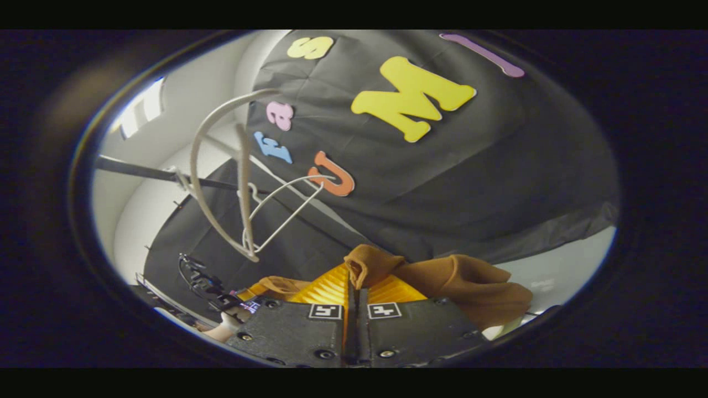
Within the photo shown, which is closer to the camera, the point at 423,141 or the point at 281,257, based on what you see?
the point at 423,141

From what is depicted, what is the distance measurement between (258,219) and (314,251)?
1.689 feet

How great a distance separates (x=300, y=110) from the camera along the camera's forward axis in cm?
56.5

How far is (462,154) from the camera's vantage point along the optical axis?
439 mm

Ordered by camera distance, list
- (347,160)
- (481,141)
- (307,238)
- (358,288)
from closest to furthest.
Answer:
1. (358,288)
2. (481,141)
3. (347,160)
4. (307,238)

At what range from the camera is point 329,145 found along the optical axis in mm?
694

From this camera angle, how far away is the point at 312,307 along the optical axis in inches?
2.75

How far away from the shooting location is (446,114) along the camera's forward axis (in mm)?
347

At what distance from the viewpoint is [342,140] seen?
2.106 feet

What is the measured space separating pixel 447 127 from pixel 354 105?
32.3cm

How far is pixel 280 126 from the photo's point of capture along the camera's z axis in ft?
2.276

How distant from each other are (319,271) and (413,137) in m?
1.107

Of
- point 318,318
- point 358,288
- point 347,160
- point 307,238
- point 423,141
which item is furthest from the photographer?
point 307,238

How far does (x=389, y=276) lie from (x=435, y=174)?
58.7 cm

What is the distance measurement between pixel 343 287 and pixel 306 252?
1.065 metres

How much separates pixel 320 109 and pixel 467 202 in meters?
0.752

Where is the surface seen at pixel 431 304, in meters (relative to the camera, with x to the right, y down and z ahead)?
(0.040, 0.055, 0.067)

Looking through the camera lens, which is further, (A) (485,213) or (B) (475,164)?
(A) (485,213)

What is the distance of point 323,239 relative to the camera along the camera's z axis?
3.303 feet

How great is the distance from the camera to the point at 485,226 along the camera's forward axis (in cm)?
62.8

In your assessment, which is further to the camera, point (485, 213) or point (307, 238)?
point (307, 238)

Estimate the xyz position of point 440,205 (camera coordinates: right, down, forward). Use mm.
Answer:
(393, -34, 691)

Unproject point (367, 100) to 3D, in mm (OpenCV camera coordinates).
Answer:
(43, -417, 422)
